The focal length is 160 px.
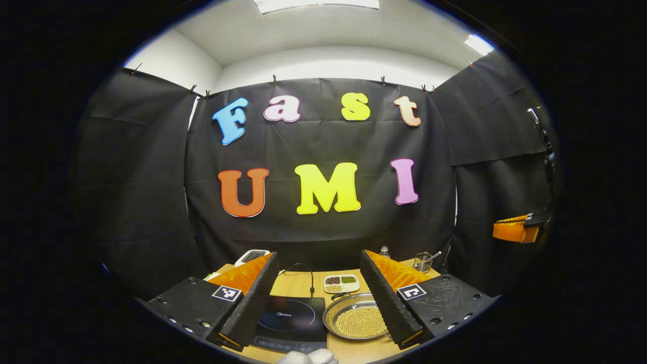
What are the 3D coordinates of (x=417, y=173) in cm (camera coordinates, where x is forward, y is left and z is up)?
(82.9, -56.1, 8.1)

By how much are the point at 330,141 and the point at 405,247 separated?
822 mm

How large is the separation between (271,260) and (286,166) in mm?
721

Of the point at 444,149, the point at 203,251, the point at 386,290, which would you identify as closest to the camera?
the point at 386,290

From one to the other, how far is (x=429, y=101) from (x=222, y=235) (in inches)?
67.84

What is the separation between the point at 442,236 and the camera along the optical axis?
81.4cm

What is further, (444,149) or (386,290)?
(444,149)

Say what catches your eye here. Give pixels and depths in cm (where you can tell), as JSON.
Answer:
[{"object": "induction cooktop", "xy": [293, 323]}, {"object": "divided snack dish", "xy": [341, 283], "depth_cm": 57.4}, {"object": "pot", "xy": [358, 321]}, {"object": "wooden table", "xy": [298, 286], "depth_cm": 58.2}]

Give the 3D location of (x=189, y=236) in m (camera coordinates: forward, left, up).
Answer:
(0.664, 0.776, -0.344)

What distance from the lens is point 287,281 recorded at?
2.022ft

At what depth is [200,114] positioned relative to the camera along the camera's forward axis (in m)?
0.786

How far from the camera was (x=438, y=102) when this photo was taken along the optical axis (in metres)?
0.824

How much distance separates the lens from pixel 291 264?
0.779 metres

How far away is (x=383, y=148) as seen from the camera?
2.745 feet

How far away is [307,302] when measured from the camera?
16.85 inches

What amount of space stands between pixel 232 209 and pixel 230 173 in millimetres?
223

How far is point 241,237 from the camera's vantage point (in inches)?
30.24

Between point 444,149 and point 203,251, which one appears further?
point 444,149
